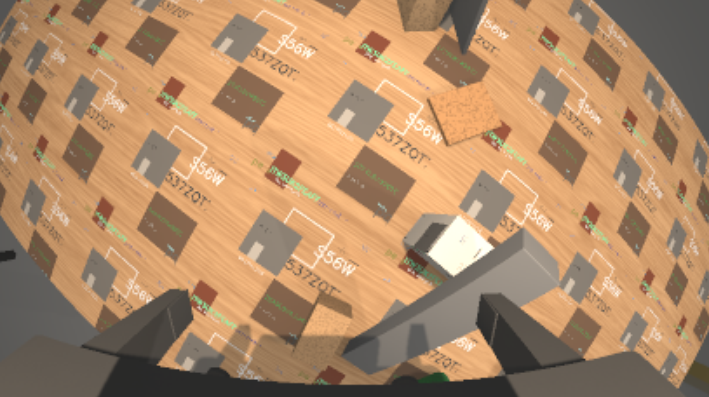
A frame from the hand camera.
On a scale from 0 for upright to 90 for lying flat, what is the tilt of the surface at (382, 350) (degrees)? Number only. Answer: 48
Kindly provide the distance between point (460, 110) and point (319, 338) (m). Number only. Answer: 0.30
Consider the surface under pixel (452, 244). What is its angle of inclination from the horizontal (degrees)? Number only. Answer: 1
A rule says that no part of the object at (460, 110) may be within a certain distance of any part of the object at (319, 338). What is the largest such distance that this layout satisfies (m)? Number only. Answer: 0.22
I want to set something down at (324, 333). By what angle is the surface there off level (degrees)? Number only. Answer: 0
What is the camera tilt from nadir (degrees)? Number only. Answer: 3
